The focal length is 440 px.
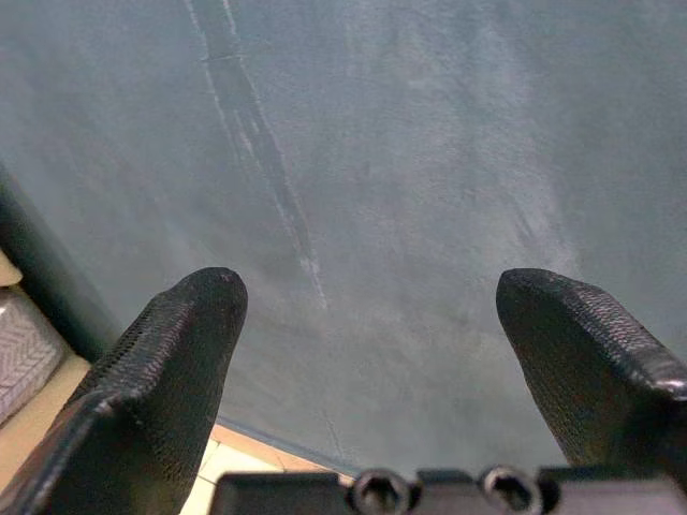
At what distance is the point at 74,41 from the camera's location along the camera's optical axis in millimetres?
411

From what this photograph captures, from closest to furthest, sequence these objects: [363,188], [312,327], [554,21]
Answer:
[554,21] → [363,188] → [312,327]

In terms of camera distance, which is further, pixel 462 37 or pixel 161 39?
pixel 161 39

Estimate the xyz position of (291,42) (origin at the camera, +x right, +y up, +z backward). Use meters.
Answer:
(-0.037, 0.151, -0.308)

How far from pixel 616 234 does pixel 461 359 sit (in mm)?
203

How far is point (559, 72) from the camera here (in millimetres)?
244

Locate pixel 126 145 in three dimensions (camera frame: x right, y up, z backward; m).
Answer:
(-0.237, 0.119, -0.474)

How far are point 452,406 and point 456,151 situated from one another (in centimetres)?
31.7

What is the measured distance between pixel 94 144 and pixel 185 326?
0.524 metres

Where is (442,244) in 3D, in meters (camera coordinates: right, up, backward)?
(0.082, 0.008, -0.356)

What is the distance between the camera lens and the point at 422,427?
56.0 centimetres

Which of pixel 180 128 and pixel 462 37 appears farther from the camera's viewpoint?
pixel 180 128

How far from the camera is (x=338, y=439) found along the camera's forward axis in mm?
710

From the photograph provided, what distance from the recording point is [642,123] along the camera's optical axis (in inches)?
9.50

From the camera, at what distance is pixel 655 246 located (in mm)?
280

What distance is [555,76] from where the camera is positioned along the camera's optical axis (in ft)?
0.807

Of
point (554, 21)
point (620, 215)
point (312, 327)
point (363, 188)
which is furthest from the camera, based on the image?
point (312, 327)

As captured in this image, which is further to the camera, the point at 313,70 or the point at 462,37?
the point at 313,70

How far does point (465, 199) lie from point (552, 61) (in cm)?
10.8

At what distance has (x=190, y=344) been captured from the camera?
0.071 m

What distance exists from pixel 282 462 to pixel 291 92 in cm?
77.2

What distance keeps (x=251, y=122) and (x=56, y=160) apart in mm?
358

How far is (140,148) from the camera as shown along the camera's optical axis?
465 mm
